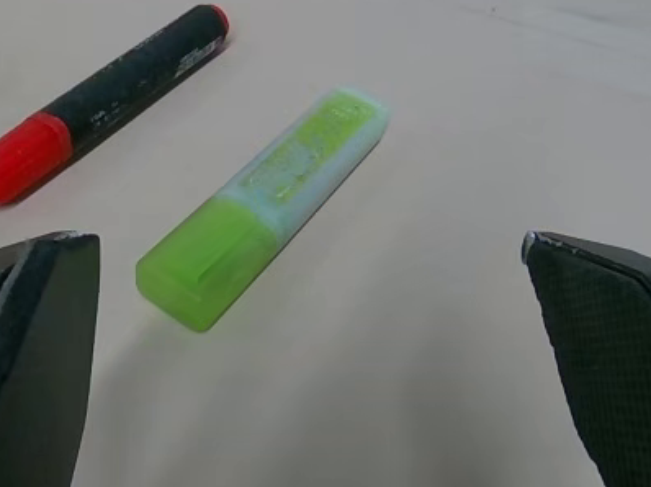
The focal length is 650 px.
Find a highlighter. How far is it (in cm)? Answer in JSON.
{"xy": [193, 275], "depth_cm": 16.3}
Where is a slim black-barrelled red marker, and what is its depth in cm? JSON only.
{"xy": [56, 136], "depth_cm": 19.0}
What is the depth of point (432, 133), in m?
0.22
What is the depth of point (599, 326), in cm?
8.1
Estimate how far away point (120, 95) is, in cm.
20.9
